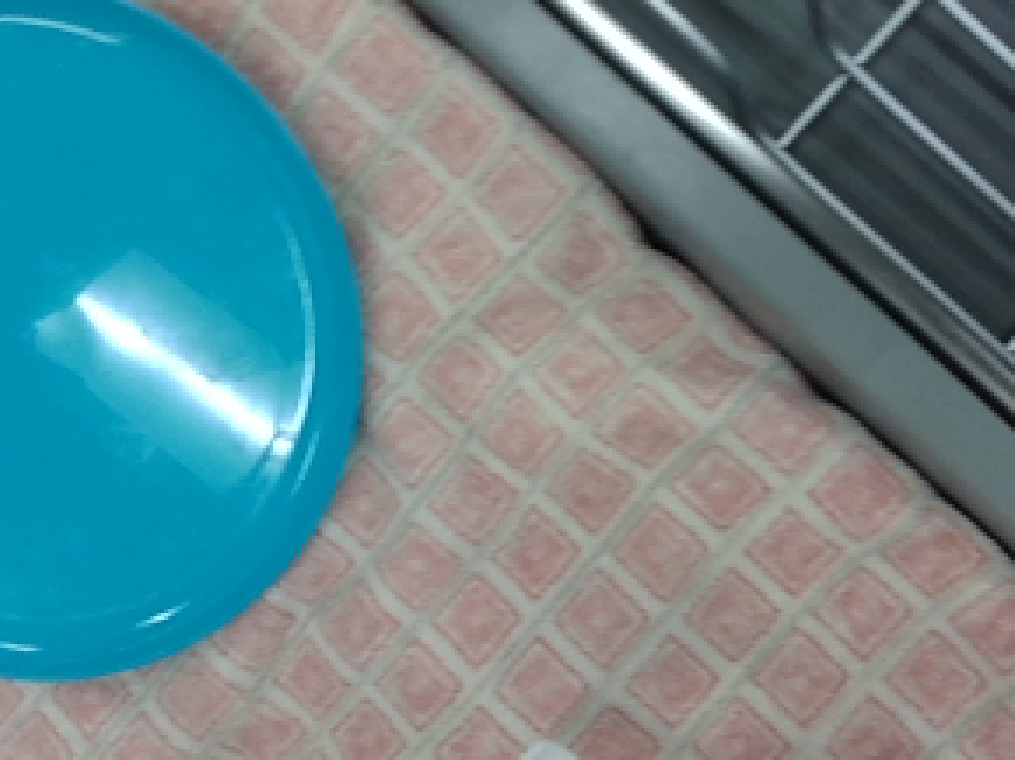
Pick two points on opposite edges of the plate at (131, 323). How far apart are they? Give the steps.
Physical span ≈ 16.4 cm
Edges: (127, 5), (127, 667)
Span in pixels = 667 - 5 = 662 px
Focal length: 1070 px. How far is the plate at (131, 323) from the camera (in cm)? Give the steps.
Distance = focal length · physical span / span in pixels = 1070 · 16.4 / 662 = 26.5 cm
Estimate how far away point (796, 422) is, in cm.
25.0
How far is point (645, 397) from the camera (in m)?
0.26
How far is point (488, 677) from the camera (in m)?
0.27
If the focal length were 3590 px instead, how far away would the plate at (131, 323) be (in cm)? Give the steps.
Distance = focal length · physical span / span in pixels = 3590 · 16.4 / 662 = 88.9 cm
